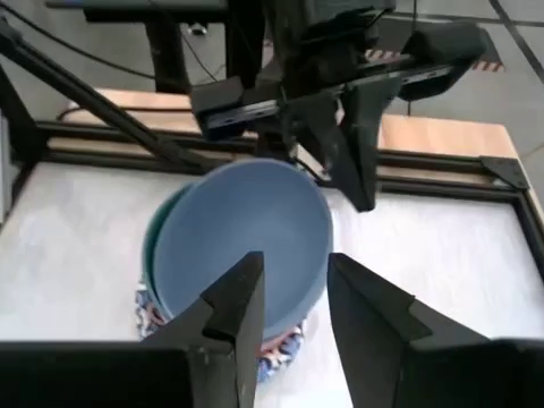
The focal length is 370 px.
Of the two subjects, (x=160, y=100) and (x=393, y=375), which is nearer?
(x=393, y=375)

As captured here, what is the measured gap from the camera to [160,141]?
49.9 cm

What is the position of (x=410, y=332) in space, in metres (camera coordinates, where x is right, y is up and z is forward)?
(0.023, -0.021, 0.061)

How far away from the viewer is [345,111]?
0.857 feet

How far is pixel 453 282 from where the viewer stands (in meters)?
0.48

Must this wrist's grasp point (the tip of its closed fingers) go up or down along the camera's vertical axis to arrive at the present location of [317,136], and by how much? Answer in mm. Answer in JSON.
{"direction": "up", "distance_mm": 66}

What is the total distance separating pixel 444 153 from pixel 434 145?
0.02 meters

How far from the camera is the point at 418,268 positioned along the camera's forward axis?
1.599 ft

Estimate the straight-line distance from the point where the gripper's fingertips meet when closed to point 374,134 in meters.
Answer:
0.18

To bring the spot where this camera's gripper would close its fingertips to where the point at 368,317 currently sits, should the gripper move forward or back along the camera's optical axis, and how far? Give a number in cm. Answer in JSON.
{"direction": "back", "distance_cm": 3.7}

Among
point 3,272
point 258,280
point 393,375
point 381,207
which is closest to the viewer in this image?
point 393,375

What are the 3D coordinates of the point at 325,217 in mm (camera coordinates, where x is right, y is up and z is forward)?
(44, -11, 305)

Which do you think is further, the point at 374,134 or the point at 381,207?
the point at 381,207

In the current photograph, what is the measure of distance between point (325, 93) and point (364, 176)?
6.3 centimetres

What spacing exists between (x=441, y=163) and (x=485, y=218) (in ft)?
0.33

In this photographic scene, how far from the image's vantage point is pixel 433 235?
0.52 metres

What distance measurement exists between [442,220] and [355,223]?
128mm

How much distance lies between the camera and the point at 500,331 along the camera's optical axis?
1.496ft

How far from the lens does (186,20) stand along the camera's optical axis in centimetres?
74.1

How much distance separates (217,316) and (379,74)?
239mm

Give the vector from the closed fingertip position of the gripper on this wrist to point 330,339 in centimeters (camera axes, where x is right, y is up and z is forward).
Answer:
(6.2, -14.0, 32.1)

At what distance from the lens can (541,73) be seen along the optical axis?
2.28 metres

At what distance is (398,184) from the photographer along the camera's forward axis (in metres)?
0.54

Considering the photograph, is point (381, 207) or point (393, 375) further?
point (381, 207)

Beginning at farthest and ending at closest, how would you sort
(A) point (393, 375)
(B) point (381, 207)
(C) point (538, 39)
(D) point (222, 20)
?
(C) point (538, 39) → (D) point (222, 20) → (B) point (381, 207) → (A) point (393, 375)

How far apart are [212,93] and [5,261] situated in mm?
386

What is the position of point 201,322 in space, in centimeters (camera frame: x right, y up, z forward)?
(-1.2, -2.1, 6.3)
